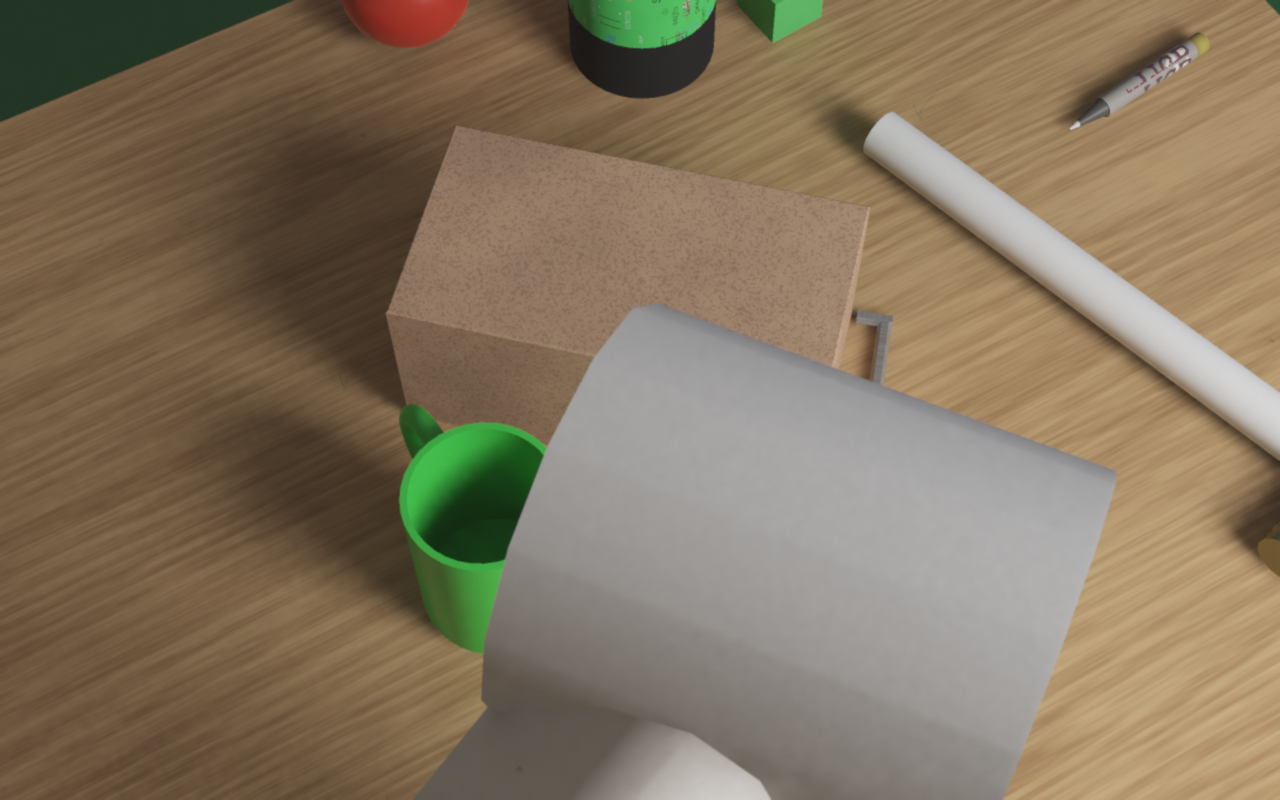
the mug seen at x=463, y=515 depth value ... 84.5 centimeters
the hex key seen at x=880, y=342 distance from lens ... 90.0 centimeters
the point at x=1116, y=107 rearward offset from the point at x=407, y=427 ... 14.7 centimeters
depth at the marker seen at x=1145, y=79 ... 97.2 centimeters
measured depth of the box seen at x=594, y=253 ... 82.3 centimeters
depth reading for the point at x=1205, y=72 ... 98.7 centimeters
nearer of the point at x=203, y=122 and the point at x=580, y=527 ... The point at x=580, y=527
